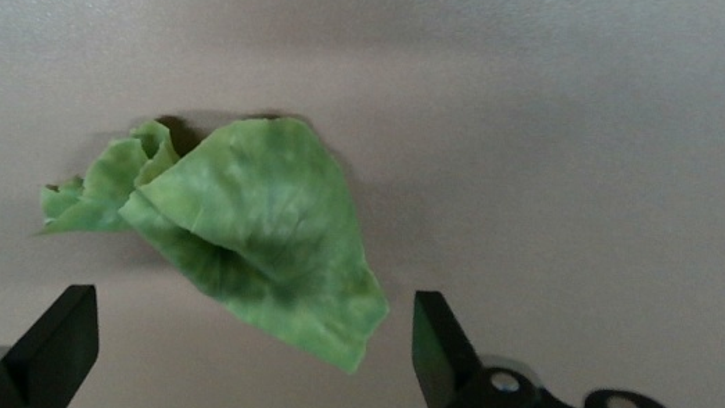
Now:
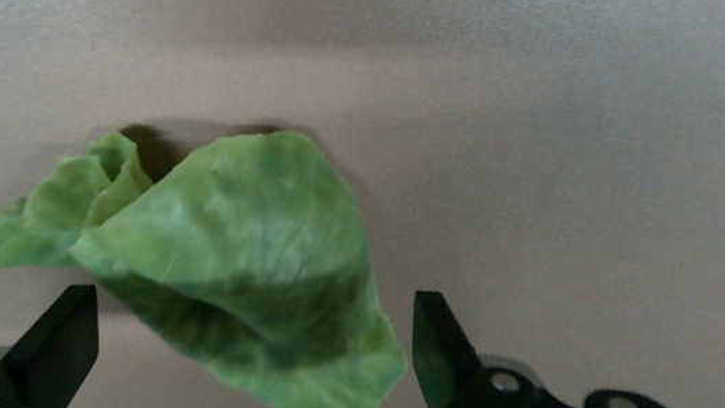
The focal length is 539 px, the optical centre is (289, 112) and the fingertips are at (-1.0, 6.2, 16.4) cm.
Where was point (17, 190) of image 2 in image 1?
[73, 170]
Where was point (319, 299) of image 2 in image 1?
[314, 248]
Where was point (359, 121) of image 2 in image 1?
[344, 110]
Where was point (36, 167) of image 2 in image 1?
[88, 151]
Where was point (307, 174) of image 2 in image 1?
[302, 150]
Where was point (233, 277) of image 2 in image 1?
[247, 226]
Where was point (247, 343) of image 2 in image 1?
[258, 283]
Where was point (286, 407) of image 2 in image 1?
[290, 337]
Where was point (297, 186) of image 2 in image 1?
[295, 159]
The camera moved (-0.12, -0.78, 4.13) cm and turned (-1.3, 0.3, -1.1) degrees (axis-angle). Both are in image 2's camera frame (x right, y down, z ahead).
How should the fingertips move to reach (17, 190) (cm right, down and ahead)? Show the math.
In image 1: (73, 170)
Lens distortion: small
Corrected for the turn = (73, 170) rotated by (1.3, -0.3, 1.1) degrees = (69, 154)
Parallax in x = 69 - 17 = 52 px
Pixels from centre = 69 - 289 = -220 px
Depth = (focal length * move right - pixels from centre * move ahead) / parallax = (539 * (-0.12) - (-220) * 4.13) / 52 = (-64.68 - (-908.6)) / 52 = 843.92 / 52 = 16.2 cm
Right of the camera = (x - centre x) * depth / focal length = (17 - 289) * 16.2 / 539 = -8.2 cm
Down from the camera = (y - centre y) * depth / focal length = (190 - 112) * 16.2 / 539 = 2.3 cm
Offset = (right, down, depth) - fingertips = (-8.2, 2.3, 16.2) - (-1.0, 6.2, 16.4) = (-7.2, -3.9, -0.2) cm
Would the fingertips close on that exact spot? no
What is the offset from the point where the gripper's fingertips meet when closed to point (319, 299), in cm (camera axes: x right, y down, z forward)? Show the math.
In image 1: (314, 248)
Lens distortion: small
Corrected for the turn = (314, 248) rotated by (1.3, -0.3, 1.1) degrees = (309, 235)
Parallax in y = 235 - 299 = -64 px
Pixels from centre = 235 - 112 = 123 px
Depth = (focal length * move down - pixels from centre * move ahead) / parallax = (539 * (-0.78) - 123 * 4.13) / (-64) = (-420.42 - 507.99) / (-64) = -928.41 / (-64) = 14.5 cm
Right of the camera = (x - centre x) * depth / focal length = (319 - 289) * 14.5 / 539 = 0.8 cm
Down from the camera = (y - centre y) * depth / focal length = (299 - 112) * 14.5 / 539 = 5.0 cm
Offset = (right, down, depth) - fingertips = (0.8, 5.0, 14.5) - (-1.0, 6.2, 16.4) = (1.8, -1.2, -1.9) cm
Would the fingertips close on that exact spot? maybe
